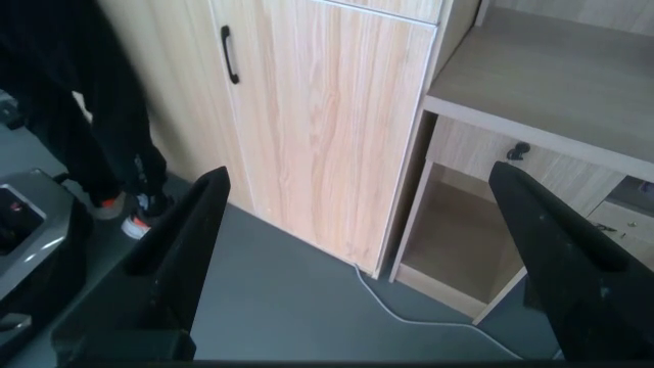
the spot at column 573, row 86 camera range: 59 cm
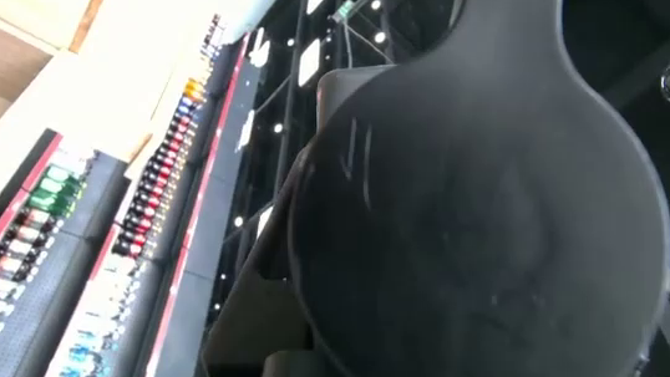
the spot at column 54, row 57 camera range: 65 cm
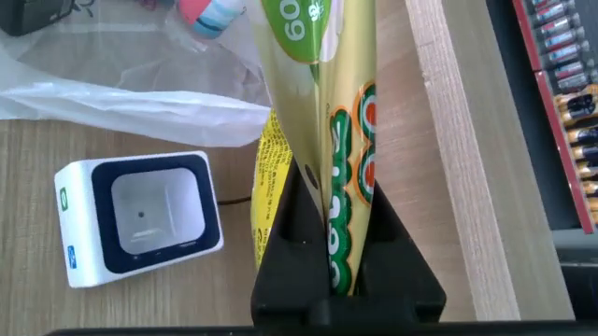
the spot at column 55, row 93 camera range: 24 cm
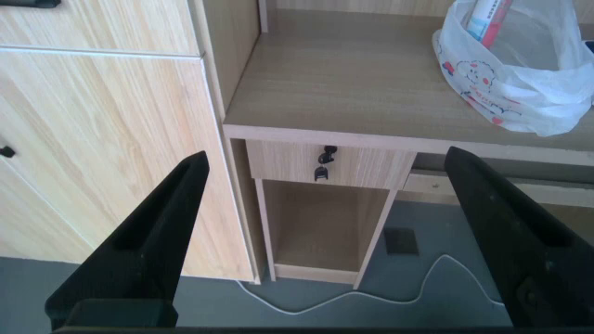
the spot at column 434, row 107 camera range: 52 cm
